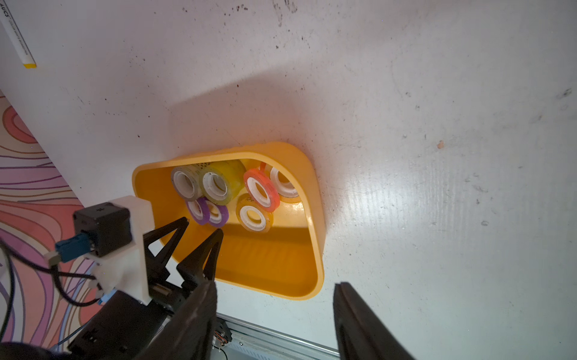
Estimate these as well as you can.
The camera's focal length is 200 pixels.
If the end effector travels 24 cm straight along where it's pointed, does it stop short of the purple tape roll at 199,210? -> no
With respect to the gripper, is the yellow box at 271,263 located on the left or on the right? -> left
What distance lies between the red tape roll at 255,178 and the tips of the gripper, in centimetres? -> approximately 14.4 cm
Operator check: the purple tape roll at 199,210 left or right of TCP? -> left
How far should the end effector advance along its axis to be level with the yellow box, in centimetres? -> approximately 13.2 cm
